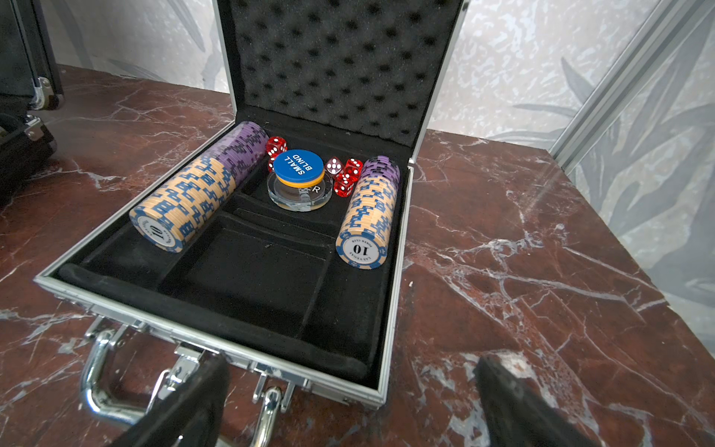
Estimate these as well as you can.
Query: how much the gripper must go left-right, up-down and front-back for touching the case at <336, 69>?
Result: 0.6 in left, 4.1 in up and 8.4 in forward from the fingertips.
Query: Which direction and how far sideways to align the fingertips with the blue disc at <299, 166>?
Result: That's 2.0 in left.
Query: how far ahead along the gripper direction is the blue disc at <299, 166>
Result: Estimated 7.1 in.
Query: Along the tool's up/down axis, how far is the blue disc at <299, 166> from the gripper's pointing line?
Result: I'd say 1.0 in up.
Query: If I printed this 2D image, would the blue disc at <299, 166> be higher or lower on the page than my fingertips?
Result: The blue disc at <299, 166> is higher in the 2D image.
